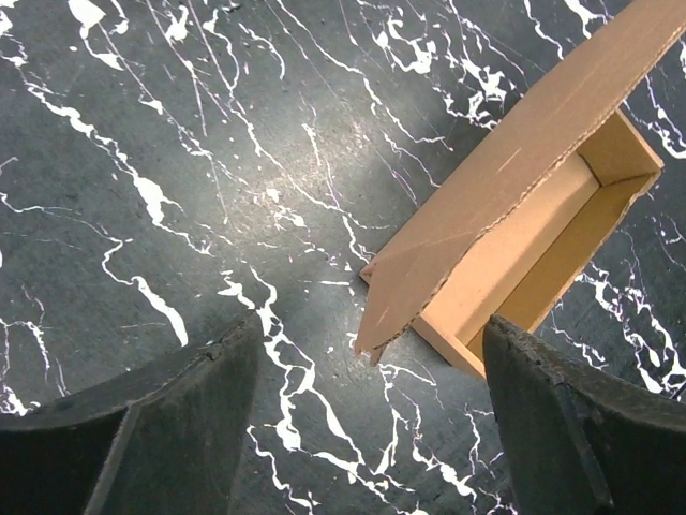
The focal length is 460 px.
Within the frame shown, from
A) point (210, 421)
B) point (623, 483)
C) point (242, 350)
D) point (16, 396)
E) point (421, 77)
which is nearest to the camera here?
point (623, 483)

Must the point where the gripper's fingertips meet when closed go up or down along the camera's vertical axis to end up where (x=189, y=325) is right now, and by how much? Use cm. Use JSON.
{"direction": "down", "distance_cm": 2.1}

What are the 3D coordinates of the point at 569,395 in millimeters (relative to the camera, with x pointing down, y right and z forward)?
(25, 41, 79)

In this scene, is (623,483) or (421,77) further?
(421,77)

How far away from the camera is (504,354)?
11.9cm

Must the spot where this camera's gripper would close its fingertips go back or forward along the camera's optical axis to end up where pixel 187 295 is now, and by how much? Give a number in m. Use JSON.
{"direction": "forward", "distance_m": 0.128}

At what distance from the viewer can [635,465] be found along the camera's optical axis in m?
0.06

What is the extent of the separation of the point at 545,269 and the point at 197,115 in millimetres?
240

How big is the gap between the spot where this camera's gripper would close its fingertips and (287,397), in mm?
158

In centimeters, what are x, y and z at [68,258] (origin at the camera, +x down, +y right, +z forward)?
(0.0, -15.1, 26.7)

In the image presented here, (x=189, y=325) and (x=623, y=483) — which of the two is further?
(x=189, y=325)

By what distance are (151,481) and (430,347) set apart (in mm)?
244

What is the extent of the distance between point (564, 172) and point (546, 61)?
0.266 feet

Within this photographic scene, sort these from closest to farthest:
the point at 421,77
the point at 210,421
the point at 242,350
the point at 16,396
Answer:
the point at 210,421 < the point at 242,350 < the point at 16,396 < the point at 421,77

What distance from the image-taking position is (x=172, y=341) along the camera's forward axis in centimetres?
27.5

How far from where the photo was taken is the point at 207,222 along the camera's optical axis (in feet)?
0.92

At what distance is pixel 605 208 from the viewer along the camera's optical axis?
29.9 cm

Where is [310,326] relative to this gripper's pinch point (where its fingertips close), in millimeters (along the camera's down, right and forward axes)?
(24, -29, 141)

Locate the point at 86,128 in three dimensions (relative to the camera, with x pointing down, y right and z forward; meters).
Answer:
(-0.072, -0.143, 0.270)

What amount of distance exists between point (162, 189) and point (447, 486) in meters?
0.26

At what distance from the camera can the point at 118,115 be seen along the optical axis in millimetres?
273

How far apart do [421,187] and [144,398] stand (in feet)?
0.82

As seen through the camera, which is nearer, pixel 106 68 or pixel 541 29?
pixel 106 68

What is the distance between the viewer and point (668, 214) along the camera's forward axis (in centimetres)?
34.1

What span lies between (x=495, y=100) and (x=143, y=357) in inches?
11.01

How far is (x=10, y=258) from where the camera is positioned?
0.26 m

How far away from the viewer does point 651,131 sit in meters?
0.34
